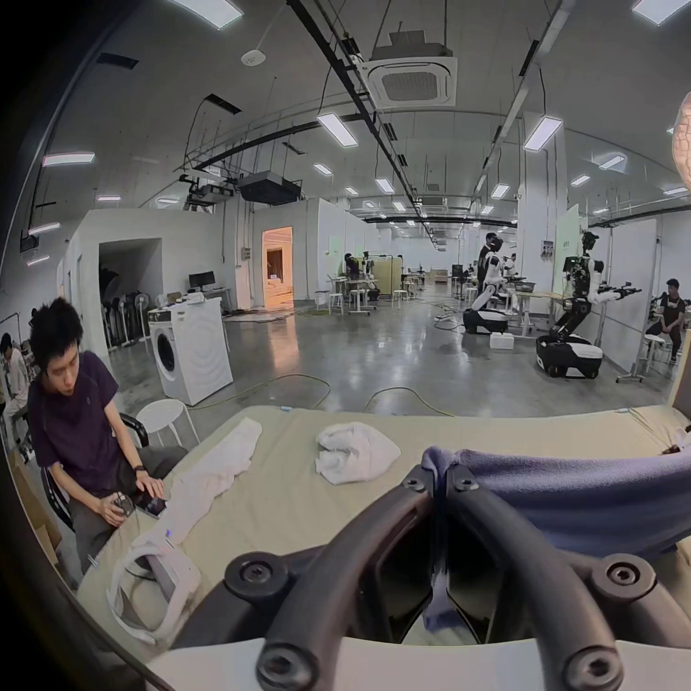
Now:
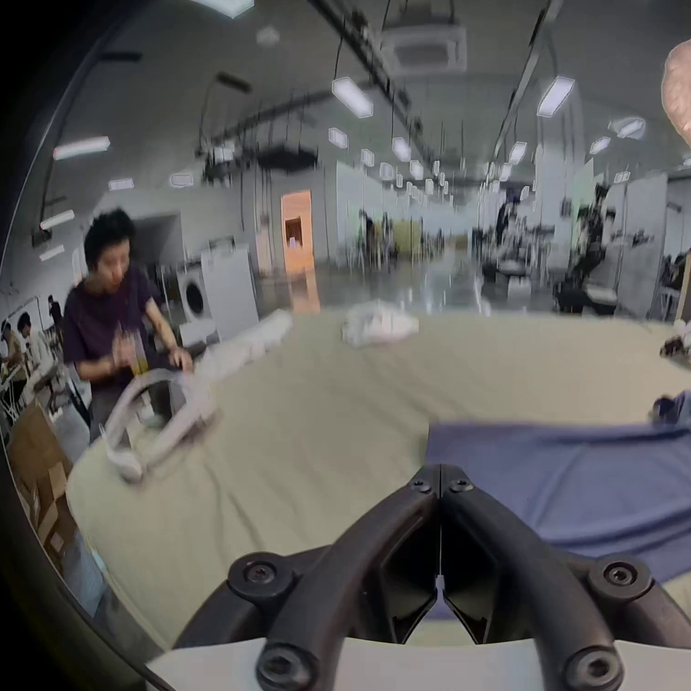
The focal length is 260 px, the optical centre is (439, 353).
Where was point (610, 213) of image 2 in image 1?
[598, 266]
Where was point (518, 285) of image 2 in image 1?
[500, 336]
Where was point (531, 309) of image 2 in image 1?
[514, 367]
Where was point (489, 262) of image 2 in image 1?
[470, 308]
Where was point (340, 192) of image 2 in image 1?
[321, 227]
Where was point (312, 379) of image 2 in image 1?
[287, 543]
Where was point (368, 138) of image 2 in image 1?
[352, 170]
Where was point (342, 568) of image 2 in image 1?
on the gripper
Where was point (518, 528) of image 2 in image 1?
on the gripper
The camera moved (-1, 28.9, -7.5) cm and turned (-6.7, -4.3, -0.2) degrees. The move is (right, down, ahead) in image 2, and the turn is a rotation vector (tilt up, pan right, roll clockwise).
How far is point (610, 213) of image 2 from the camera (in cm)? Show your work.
Same point in image 1: (598, 266)
Lens distortion: too large to triangulate
Estimated depth ≈ 192.0 cm
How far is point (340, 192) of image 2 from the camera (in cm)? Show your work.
Same point in image 1: (321, 227)
Lens distortion: too large to triangulate
Estimated depth ≈ 563.5 cm
